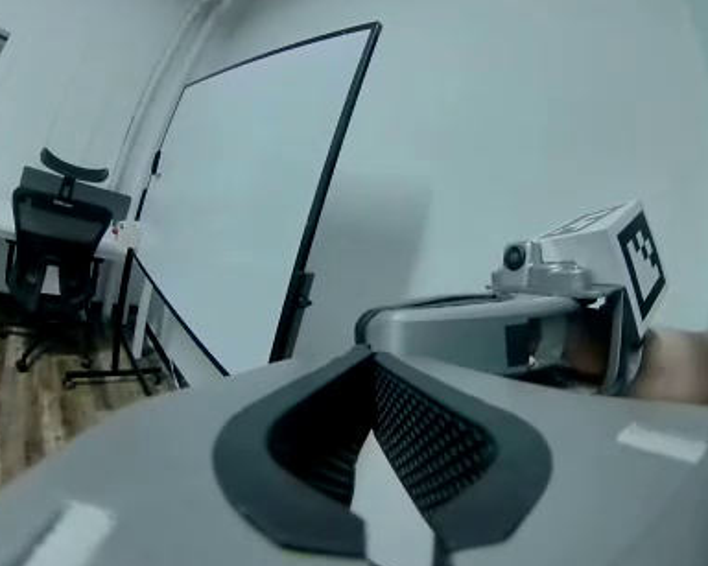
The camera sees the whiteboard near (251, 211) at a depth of 646 mm.
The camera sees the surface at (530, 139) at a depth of 637 mm.
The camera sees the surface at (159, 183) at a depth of 1089 mm.
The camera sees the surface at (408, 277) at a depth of 859 mm.
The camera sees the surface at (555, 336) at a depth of 126 mm.
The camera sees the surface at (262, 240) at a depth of 611 mm.
